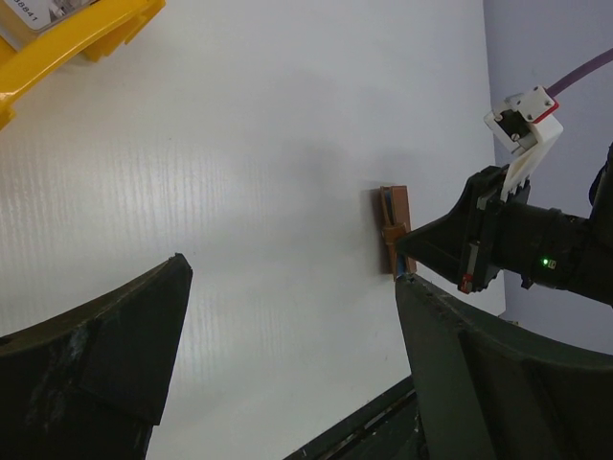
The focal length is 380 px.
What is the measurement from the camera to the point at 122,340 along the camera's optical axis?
0.314 feet

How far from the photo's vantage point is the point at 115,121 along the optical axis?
227mm

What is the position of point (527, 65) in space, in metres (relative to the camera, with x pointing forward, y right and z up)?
(0.713, 0.420, 0.325)

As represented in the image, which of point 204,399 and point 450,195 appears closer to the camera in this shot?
point 204,399

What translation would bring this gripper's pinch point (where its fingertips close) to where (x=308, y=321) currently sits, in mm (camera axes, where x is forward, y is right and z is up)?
(190, 6, -60)

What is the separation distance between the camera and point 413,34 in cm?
51.3

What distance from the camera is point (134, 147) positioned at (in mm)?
234

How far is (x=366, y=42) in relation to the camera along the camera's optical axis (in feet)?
1.403

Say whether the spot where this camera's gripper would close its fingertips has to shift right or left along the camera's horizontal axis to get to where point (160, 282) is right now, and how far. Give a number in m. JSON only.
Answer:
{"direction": "left", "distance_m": 0.044}

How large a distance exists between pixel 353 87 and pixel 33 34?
297 mm

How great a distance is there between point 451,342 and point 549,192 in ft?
2.450

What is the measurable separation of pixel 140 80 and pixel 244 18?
114 mm

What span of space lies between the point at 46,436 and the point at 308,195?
0.291 m

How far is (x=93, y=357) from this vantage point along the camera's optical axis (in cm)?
8.3

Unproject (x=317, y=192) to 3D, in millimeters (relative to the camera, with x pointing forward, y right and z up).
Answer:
(355, 8, 40)

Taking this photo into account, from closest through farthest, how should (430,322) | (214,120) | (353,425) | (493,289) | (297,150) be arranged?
1. (430,322)
2. (214,120)
3. (297,150)
4. (353,425)
5. (493,289)

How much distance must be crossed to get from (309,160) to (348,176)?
2.29 inches

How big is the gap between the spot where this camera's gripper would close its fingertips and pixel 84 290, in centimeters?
13.6

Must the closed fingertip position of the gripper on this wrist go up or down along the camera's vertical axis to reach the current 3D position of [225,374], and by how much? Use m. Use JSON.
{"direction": "down", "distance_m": 0.084}

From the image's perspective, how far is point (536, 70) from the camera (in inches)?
27.70

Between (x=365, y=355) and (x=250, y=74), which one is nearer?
(x=250, y=74)

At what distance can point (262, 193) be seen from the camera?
1.009 feet

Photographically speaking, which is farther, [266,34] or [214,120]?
[266,34]

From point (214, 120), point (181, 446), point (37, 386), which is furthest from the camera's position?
point (214, 120)

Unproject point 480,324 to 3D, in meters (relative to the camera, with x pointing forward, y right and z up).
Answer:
(0.090, 0.041, -0.022)

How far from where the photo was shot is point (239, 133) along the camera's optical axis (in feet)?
0.963

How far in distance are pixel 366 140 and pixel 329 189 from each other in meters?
0.091
